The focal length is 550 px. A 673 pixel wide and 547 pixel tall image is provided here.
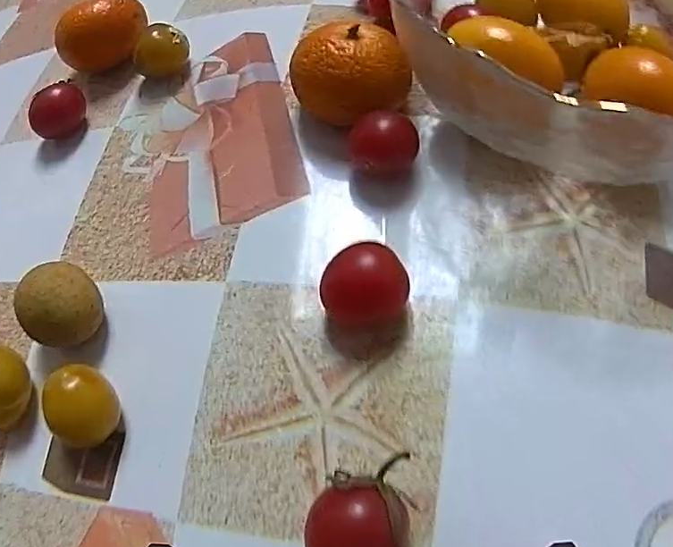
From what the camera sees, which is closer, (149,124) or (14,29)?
(149,124)

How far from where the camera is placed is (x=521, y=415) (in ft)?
0.410

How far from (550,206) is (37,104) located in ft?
0.610

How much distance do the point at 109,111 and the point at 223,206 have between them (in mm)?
80

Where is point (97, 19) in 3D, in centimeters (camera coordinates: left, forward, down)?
(9.4, 19.2, -10.8)

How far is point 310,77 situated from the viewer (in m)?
0.159

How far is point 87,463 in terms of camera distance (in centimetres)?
13.3

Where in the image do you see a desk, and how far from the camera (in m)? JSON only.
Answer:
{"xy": [561, 425], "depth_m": 0.122}

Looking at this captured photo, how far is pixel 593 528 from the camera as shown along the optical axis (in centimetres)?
10.9

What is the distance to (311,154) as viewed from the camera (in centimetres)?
17.2

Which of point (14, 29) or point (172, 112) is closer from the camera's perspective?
point (172, 112)

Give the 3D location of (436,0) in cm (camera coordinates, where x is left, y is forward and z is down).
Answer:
(-3.4, 18.1, -10.2)

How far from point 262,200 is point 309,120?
3.5cm

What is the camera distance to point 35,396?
5.74 inches

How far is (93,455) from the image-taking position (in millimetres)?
134

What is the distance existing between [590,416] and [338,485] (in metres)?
0.065

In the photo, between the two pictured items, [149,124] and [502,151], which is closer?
[502,151]

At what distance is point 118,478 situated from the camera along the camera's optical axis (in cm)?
13.0

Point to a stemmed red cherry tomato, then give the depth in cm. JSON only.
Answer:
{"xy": [356, 528], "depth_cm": 10.0}
